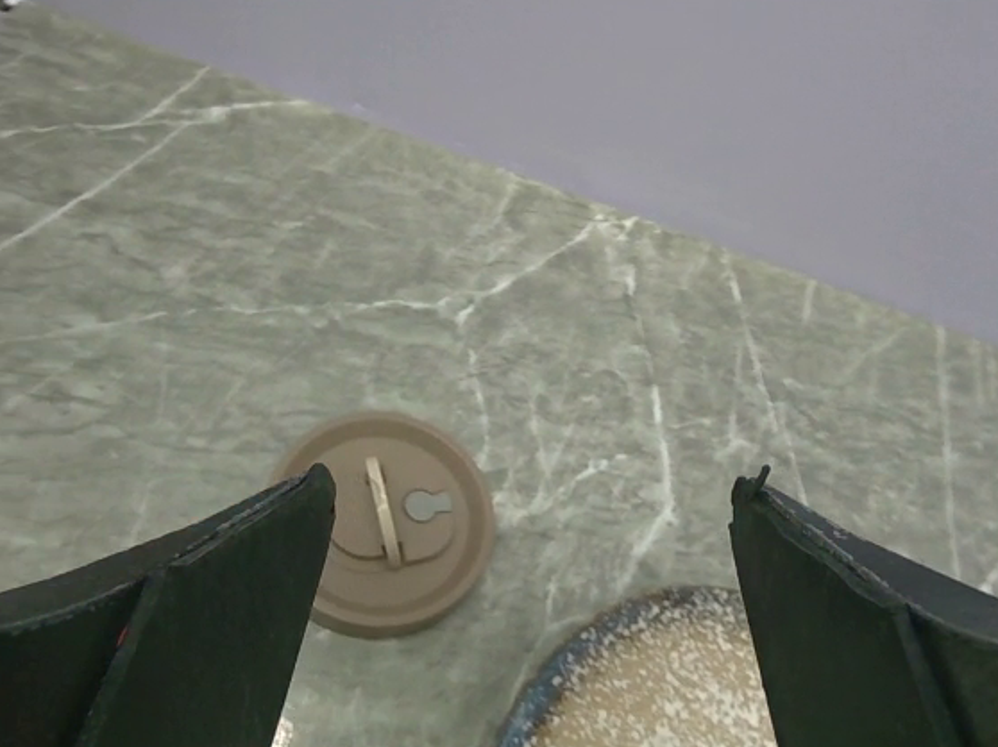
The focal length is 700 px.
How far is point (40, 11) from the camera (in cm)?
45.4
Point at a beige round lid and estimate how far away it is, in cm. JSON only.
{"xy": [414, 528], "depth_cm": 35.5}
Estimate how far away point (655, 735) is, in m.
0.356
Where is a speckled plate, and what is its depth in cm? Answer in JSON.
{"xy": [637, 731], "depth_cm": 35.3}
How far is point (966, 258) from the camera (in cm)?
60.5
